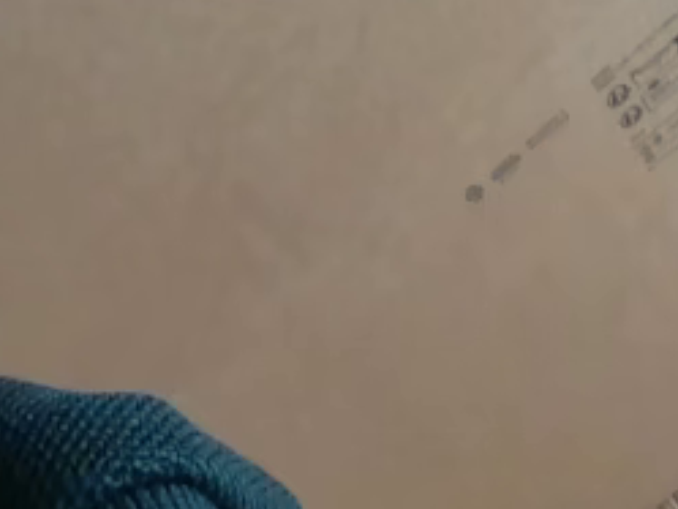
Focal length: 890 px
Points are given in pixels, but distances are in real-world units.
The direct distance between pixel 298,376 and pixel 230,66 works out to 245 mm.
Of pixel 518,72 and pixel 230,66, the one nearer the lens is pixel 230,66.
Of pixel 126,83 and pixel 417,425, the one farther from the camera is pixel 417,425.
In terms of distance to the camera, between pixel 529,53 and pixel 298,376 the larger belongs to pixel 298,376.
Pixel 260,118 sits 449 mm from the camera.
